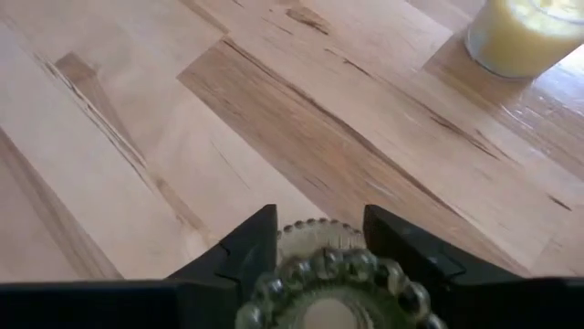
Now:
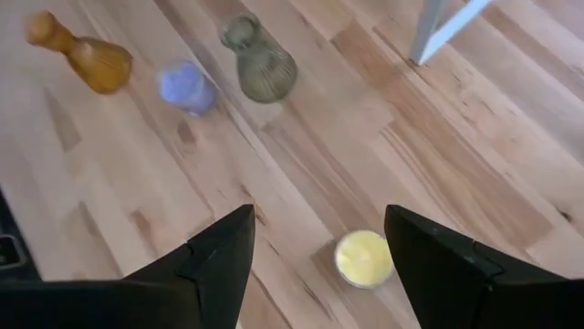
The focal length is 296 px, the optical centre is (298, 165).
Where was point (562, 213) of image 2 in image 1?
out of view
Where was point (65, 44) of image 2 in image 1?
out of view
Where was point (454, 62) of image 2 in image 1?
out of view
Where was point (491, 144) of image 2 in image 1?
out of view
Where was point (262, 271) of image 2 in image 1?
[341, 104]
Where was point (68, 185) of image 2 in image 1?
out of view
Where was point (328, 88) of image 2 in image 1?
out of view
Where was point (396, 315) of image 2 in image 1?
out of view
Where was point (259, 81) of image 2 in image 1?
out of view
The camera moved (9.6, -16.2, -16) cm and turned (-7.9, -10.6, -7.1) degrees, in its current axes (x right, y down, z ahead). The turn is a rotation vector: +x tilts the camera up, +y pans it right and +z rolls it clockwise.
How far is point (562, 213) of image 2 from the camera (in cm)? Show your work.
Match in image 1: out of view, so can't triangulate
Estimated depth ≈ 26.8 cm
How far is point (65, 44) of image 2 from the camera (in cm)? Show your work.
Match in image 1: out of view, so can't triangulate
Estimated depth ≈ 32.4 cm
